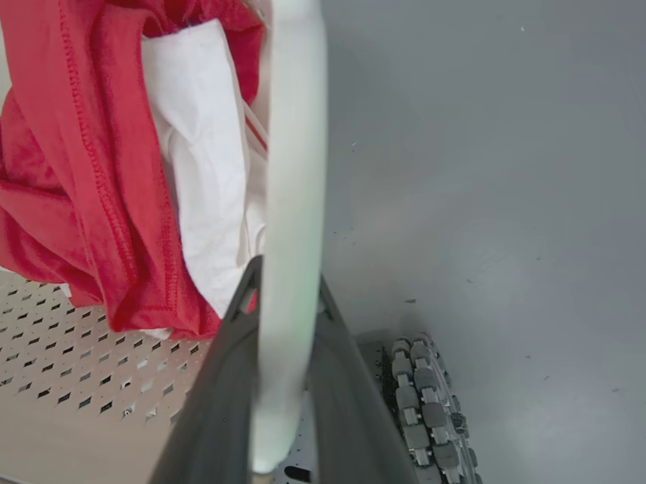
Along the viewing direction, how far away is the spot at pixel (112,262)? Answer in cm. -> It's roughly 16.6 cm from the lens.
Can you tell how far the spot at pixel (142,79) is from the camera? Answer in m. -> The spot at pixel (142,79) sits about 0.162 m away.
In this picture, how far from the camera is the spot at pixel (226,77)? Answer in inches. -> 6.8 in or so.
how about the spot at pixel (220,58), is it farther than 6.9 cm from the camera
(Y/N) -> Y
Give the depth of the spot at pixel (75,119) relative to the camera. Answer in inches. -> Close to 5.9 in.
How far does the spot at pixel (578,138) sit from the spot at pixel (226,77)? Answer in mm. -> Looks like 275 mm.
